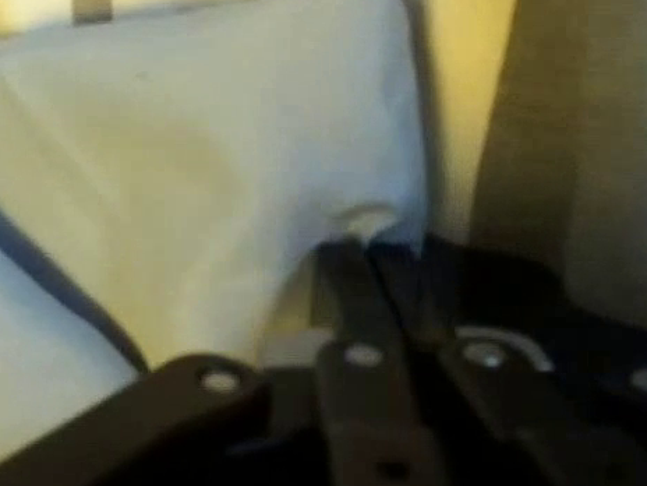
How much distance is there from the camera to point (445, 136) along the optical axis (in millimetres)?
170

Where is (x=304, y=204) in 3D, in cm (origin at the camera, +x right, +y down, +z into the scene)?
(-0.3, -0.6, 16.5)

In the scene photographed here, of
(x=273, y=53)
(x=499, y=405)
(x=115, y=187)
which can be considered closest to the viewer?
(x=499, y=405)

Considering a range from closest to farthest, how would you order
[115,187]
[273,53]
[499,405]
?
1. [499,405]
2. [273,53]
3. [115,187]

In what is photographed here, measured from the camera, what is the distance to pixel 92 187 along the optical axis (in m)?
0.183

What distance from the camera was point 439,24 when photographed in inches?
6.53

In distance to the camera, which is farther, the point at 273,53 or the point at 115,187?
the point at 115,187

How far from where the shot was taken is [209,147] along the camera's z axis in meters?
0.168

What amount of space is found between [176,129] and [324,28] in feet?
0.100

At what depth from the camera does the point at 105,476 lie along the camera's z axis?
10.1 cm

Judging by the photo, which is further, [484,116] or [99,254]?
[99,254]

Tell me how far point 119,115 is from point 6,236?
42mm

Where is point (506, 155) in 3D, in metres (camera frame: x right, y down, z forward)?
(0.028, -0.014, 0.165)

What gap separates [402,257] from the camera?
0.163 metres

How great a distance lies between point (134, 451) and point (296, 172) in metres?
0.068

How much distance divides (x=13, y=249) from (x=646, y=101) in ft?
0.389

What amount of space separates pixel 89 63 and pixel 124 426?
82 mm

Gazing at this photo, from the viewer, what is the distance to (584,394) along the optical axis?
0.437ft

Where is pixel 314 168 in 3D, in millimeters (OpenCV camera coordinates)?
(-2, -12, 163)

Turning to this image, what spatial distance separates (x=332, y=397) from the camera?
121mm

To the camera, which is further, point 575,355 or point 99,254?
point 99,254

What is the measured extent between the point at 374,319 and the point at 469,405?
0.024 meters

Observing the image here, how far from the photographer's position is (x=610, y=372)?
0.437ft
